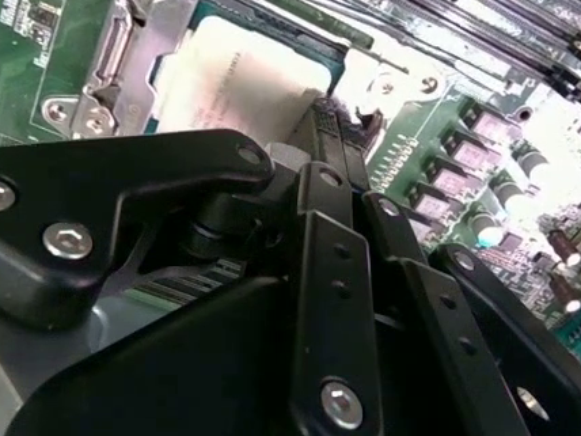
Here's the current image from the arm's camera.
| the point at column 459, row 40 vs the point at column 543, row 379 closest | point at column 543, row 379 |
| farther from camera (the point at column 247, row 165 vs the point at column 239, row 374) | point at column 247, row 165 |
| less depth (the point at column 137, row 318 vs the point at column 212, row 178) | point at column 212, row 178 |
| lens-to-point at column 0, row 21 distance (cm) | 14.1 |
